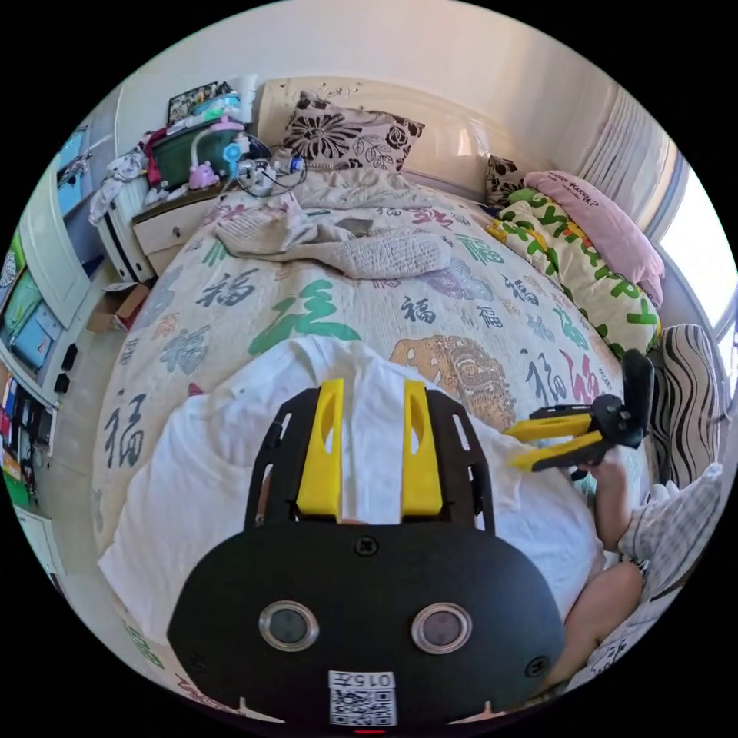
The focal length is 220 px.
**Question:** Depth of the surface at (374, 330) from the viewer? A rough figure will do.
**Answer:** 33cm

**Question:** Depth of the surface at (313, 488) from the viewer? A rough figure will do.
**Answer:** 6cm

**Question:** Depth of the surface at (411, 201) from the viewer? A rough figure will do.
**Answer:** 66cm

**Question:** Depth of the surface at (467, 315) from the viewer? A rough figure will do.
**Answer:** 40cm

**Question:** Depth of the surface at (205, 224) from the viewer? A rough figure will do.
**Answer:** 45cm

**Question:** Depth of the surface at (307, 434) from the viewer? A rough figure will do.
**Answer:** 8cm

